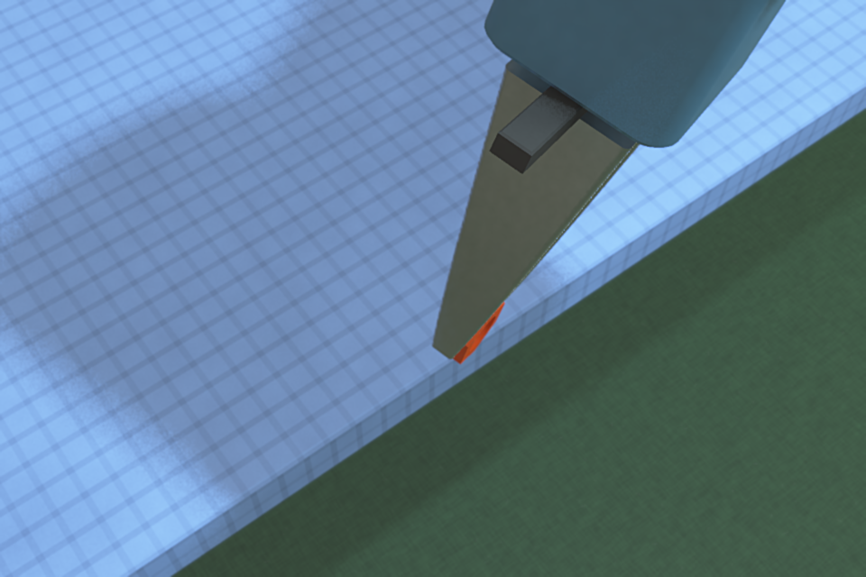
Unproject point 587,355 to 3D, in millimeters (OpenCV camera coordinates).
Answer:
(198, 86, 1394)

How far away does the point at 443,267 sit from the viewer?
51.2 cm

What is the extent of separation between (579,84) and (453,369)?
0.285m

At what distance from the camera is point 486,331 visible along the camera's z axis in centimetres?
32.4

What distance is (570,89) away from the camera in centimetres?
22.3

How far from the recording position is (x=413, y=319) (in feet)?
1.629

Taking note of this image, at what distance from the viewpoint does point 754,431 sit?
1340mm

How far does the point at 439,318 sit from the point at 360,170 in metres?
0.257

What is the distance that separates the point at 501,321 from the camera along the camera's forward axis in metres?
0.496

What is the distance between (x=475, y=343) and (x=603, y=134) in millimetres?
105

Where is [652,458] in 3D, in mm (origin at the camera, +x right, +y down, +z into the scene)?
(266, 206, 1319)

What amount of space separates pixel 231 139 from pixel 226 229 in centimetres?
5.6

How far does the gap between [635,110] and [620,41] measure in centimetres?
1.5

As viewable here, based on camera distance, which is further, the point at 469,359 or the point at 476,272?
the point at 469,359

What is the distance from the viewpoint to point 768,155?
560mm

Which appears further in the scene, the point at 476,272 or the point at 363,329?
the point at 363,329

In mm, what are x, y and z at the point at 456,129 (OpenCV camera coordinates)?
(12, -82, 558)

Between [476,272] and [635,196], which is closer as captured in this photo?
[476,272]

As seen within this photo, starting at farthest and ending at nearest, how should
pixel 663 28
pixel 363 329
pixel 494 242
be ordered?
1. pixel 363 329
2. pixel 494 242
3. pixel 663 28

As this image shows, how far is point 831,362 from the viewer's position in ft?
4.570

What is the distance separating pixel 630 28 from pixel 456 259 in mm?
89

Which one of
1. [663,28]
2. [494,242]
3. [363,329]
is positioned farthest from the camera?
[363,329]

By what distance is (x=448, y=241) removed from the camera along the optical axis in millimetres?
520
